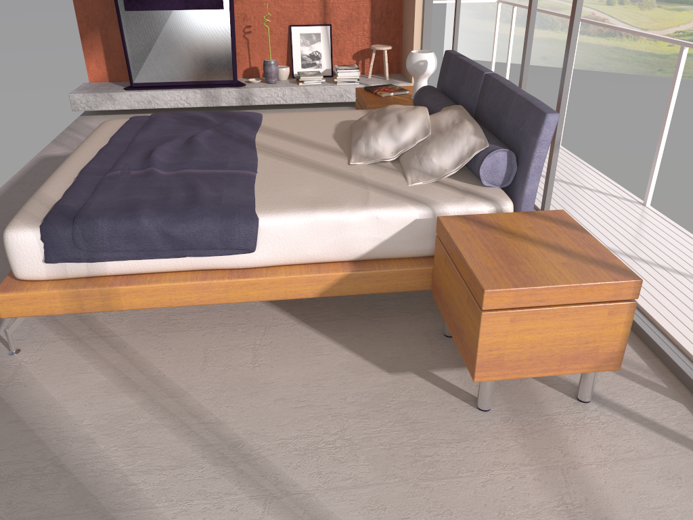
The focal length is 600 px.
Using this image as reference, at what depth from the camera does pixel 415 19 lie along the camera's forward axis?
20.2ft

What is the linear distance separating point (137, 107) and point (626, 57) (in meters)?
19.0

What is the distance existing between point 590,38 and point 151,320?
21.6 meters

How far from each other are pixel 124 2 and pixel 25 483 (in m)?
5.20

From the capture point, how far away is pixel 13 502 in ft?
6.34

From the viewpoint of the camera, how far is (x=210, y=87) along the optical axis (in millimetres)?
6296

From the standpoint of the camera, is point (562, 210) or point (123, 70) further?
point (123, 70)

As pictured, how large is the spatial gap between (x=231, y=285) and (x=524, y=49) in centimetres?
244

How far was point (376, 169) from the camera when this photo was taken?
10.1 feet

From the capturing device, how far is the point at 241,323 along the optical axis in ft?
9.34

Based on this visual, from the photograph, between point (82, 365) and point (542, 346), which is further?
point (82, 365)

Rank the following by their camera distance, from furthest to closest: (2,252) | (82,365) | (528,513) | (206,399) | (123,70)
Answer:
(123,70)
(2,252)
(82,365)
(206,399)
(528,513)

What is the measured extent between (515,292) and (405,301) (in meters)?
1.04

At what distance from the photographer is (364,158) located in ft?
10.4

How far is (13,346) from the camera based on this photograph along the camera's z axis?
8.65 ft

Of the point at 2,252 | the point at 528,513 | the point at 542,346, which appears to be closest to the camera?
the point at 528,513

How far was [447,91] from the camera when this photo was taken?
12.8 ft

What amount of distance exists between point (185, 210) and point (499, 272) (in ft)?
4.33

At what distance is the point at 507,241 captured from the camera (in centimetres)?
232

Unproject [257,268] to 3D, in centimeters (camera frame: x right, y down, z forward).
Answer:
(-40, 4, 268)

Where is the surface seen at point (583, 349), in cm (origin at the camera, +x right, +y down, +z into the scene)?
(85, 32, 216)

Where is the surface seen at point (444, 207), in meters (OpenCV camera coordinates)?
(0.43, -0.23, 2.65)

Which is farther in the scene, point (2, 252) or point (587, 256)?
point (2, 252)
